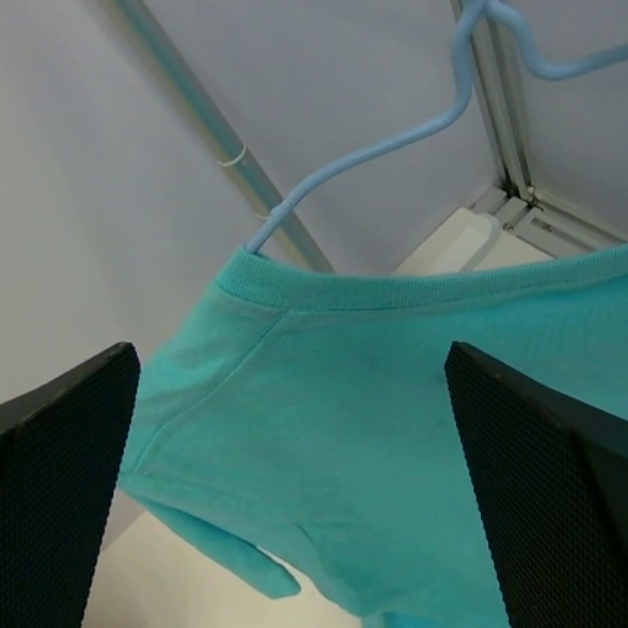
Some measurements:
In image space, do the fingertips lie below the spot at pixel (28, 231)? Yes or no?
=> yes
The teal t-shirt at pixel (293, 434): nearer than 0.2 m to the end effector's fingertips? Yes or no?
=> yes
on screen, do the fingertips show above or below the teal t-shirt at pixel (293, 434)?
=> above
